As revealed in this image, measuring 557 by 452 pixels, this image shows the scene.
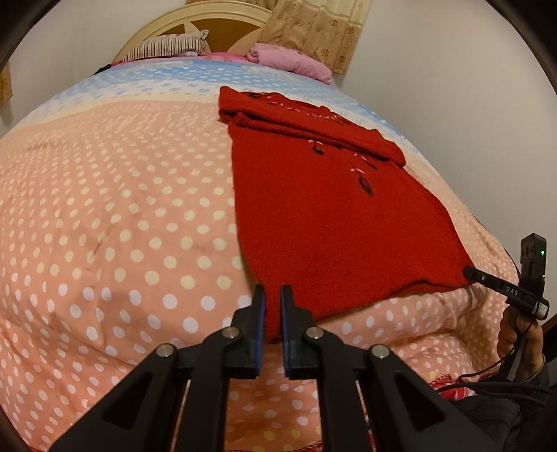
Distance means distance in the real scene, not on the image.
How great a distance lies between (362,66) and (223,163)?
7.293ft

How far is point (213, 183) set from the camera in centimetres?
19.5

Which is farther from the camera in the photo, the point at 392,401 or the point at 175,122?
the point at 175,122

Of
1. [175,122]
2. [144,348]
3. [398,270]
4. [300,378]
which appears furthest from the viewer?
[175,122]

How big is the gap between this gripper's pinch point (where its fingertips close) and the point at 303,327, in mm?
50

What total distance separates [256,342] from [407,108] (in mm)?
2174

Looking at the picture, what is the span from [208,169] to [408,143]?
33.74 inches

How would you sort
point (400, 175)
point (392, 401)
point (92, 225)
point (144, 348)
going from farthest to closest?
point (400, 175)
point (92, 225)
point (144, 348)
point (392, 401)

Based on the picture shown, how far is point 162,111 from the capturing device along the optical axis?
295 millimetres

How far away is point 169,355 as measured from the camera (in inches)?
2.38

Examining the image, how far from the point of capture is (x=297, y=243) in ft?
0.541

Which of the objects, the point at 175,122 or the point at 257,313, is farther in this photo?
the point at 175,122

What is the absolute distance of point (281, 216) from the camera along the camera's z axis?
0.587 ft

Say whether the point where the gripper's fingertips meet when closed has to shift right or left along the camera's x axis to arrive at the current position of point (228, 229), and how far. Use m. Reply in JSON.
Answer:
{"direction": "left", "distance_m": 0.034}

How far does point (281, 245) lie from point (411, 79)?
7.190 ft

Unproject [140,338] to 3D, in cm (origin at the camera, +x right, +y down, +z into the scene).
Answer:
(-8.8, 6.7, 11.0)

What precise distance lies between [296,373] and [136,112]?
432mm

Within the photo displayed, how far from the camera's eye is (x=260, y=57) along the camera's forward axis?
3.269ft

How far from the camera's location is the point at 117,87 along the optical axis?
365 mm

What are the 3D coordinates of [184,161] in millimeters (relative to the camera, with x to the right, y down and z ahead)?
(-96, -83, 208)

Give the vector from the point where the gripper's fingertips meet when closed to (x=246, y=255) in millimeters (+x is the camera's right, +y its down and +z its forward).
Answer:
(-17, -22, 18)

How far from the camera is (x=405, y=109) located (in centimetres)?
141.0

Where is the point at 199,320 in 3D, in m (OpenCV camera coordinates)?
(-0.047, 0.053, 0.125)

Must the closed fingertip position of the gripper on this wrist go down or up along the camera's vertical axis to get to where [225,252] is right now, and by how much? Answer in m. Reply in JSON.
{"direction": "up", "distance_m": 0.024}

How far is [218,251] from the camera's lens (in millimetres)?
155

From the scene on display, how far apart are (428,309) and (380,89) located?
240.5 centimetres
